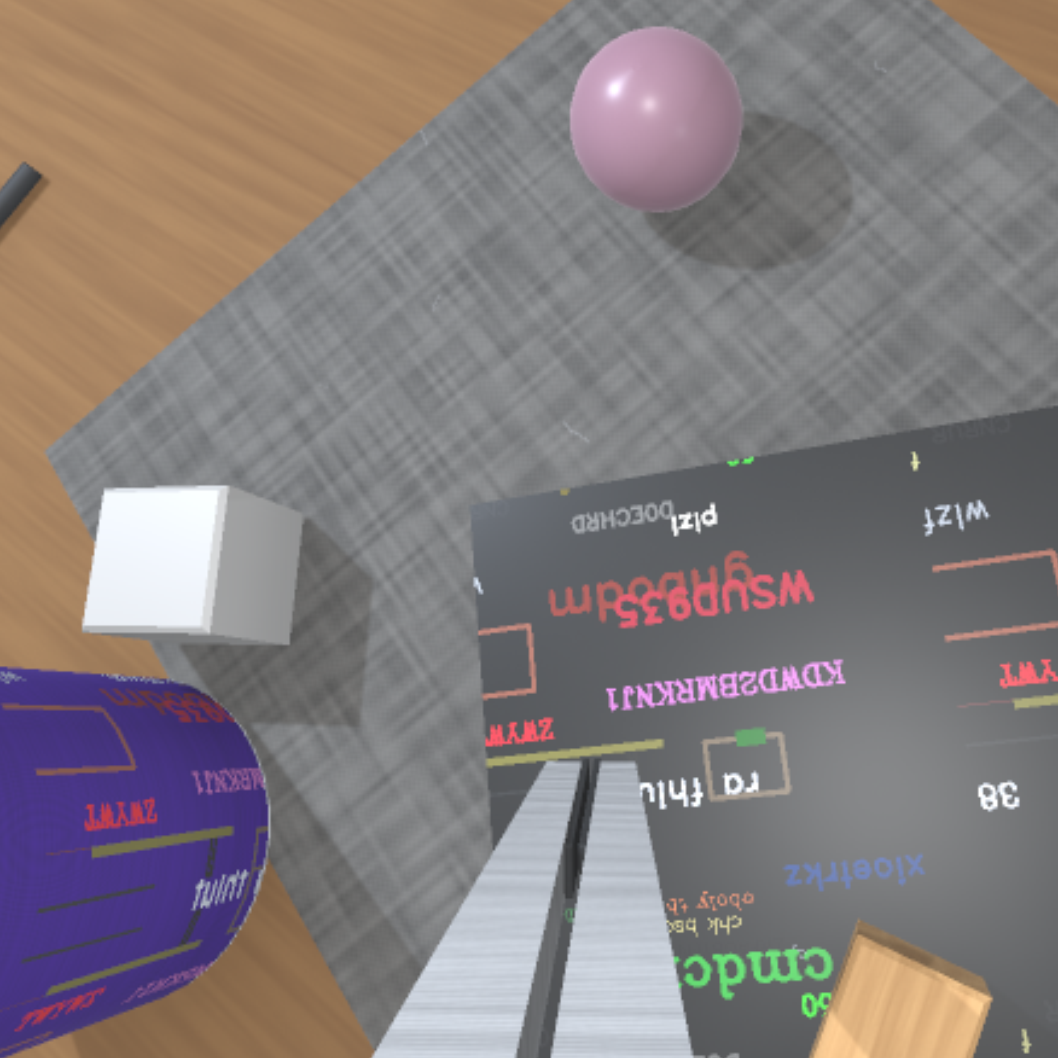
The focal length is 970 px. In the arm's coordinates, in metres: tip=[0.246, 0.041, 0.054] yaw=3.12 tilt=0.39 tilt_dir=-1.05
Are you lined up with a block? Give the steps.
Block: pixel (194, 566)
Where the gripper would land: (660, 767)
Offset right in the image: about -0.099 m
Offset up in the image: about 0.041 m
Image right, in the arm's axes = (cos(yaw), sin(yaw)) = (cos(3.12), sin(3.12)) = (-1.000, 0.022)
Image up, in the arm's axes = (-sin(yaw), cos(yaw)) = (-0.022, -1.000)
Move = offset right * image right + offset up * image up = -0.099 * (-1.000, 0.022) + 0.041 * (-0.022, -1.000) = (0.098, -0.043) m
Target = tip + move = (0.246, 0.041) + (0.098, -0.043) = (0.344, -0.002) m
Length of the move = sqrt(0.098^2 + (-0.043)^2) = 0.107 m
Lined up (within 0.02 m)? 0.107 >= 0.02, so no
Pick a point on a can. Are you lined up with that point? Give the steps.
Can: pixel (37, 853)
Where the gripper would land: (660, 767)
Offset right in the image: about -0.094 m
Offset up in the image: about -0.013 m
Image right, in the arm's axes = (cos(yaw), sin(yaw)) = (cos(3.12), sin(3.12)) = (-1.000, 0.022)
Image up, in the arm's axes = (-sin(yaw), cos(yaw)) = (-0.022, -1.000)
Move = offset right * image right + offset up * image up = -0.094 * (-1.000, 0.022) + (-0.013) * (-0.022, -1.000) = (0.094, 0.011) m
Target = tip + move = (0.246, 0.041) + (0.094, 0.011) = (0.340, 0.052) m
Length of the move = sqrt(0.094^2 + 0.011^2) = 0.095 m
Lined up (within 0.02 m)? 0.095 >= 0.02, so no
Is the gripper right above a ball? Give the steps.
Ball: pixel (655, 119)
Where the gripper would land: (660, 767)
Offset right in the image: about 0.004 m
Offset up in the image: about 0.133 m
Image right, in the arm's axes = (cos(yaw), sin(yaw)) = (cos(3.12), sin(3.12)) = (-1.000, 0.022)
Image up, in the arm's axes = (-sin(yaw), cos(yaw)) = (-0.022, -1.000)
Move = offset right * image right + offset up * image up = 0.004 * (-1.000, 0.022) + 0.133 * (-0.022, -1.000) = (-0.007, -0.133) m
Target = tip + move = (0.246, 0.041) + (-0.007, -0.133) = (0.239, -0.092) m
Length of the move = sqrt((-0.007)^2 + (-0.133)^2) = 0.133 m
Lined up (within 0.02 m)? 0.133 >= 0.02, so no
